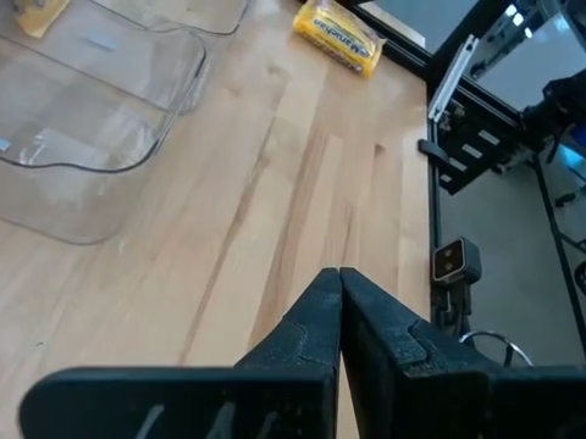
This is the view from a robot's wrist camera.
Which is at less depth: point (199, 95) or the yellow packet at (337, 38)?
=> point (199, 95)
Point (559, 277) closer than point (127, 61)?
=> no
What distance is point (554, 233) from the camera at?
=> 231.3 cm
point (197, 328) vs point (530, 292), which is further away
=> point (530, 292)
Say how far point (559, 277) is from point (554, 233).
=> 34.7 cm
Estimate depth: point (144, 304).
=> 29.5 cm
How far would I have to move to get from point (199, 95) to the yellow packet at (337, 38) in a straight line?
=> 26.7 cm
